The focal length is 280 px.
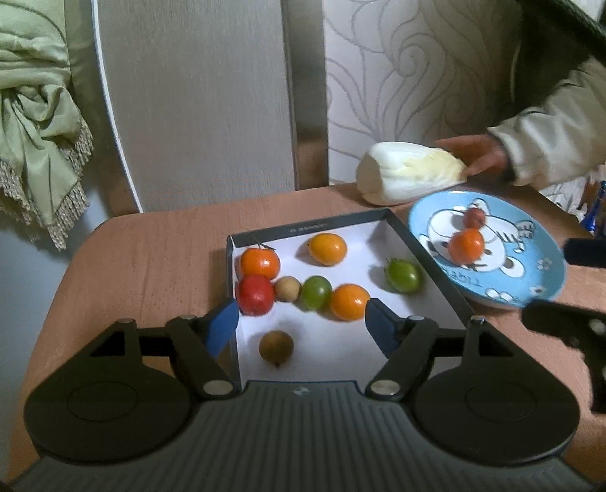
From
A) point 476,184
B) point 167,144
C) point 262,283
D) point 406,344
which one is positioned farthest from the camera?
point 476,184

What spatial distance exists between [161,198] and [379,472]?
1.546ft

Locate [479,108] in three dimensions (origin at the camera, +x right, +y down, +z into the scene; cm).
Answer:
(40.3, -29.7, 50.7)

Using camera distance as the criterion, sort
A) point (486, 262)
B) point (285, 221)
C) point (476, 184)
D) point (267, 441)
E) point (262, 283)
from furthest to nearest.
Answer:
1. point (476, 184)
2. point (285, 221)
3. point (486, 262)
4. point (262, 283)
5. point (267, 441)

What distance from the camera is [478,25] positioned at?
15.15 inches

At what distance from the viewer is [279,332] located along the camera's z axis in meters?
0.20

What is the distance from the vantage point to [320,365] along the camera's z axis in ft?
0.63

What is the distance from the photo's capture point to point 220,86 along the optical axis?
34.8 cm

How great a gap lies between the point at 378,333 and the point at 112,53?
457mm

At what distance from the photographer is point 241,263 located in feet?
0.82

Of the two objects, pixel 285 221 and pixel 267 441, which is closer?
pixel 267 441

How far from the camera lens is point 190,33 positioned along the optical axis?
29.1 cm

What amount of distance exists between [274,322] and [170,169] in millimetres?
308

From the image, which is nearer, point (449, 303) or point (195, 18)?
point (449, 303)

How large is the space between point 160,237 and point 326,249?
0.22 m

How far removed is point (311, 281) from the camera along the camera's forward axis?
23.1 centimetres

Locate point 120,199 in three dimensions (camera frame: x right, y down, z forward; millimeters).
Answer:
(-301, -65, 395)

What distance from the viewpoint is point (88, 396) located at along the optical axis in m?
0.04

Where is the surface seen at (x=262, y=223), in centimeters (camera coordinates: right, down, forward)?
(-5.0, -1.9, 34.8)

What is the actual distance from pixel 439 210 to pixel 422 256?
122 mm

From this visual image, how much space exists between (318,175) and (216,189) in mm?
168

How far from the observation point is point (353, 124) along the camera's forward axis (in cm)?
48.2

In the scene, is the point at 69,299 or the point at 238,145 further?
the point at 238,145
